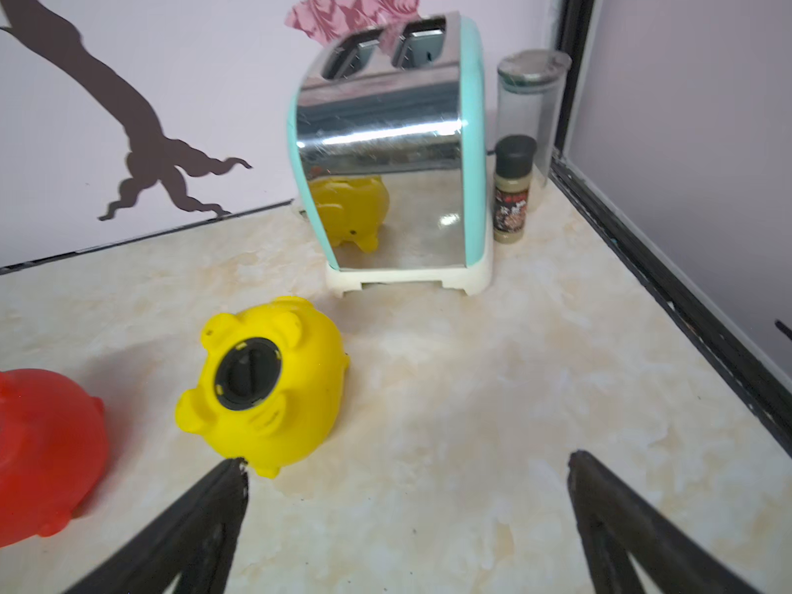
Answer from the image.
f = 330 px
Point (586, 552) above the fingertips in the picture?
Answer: No.
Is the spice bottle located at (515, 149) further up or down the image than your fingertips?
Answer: In the image, the spice bottle located at (515, 149) appears further up.
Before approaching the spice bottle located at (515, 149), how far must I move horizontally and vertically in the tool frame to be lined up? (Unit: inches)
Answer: Move 4 in right and 2 in up.
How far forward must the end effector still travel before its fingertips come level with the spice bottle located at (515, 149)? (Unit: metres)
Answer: Close to 0.30 m.
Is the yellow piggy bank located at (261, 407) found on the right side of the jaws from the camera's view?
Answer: No
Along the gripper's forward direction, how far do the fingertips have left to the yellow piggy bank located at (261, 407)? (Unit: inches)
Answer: Roughly 4 in ahead of the tips.
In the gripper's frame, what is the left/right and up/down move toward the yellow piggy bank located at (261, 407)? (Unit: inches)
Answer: Go 4 in left and 3 in down.
